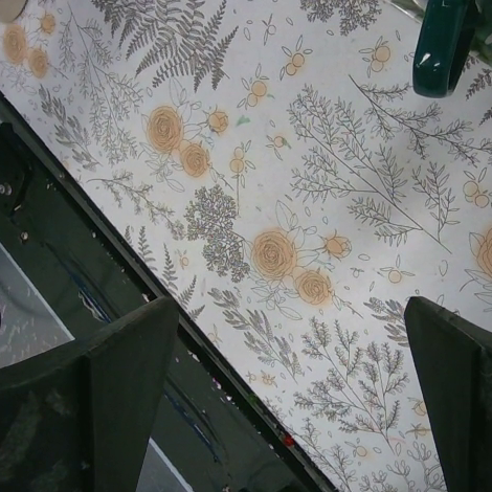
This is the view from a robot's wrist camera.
From the camera's view, if a tape measure were pulled out from the handle at pixel (450, 20) to reach the gripper, which way would it extend, left or right? Answer: left
From the middle of the image, which direction, left or right, should a sideways sweep go so that it meets the handle at pixel (450, 20) on its way to the border? Answer: right
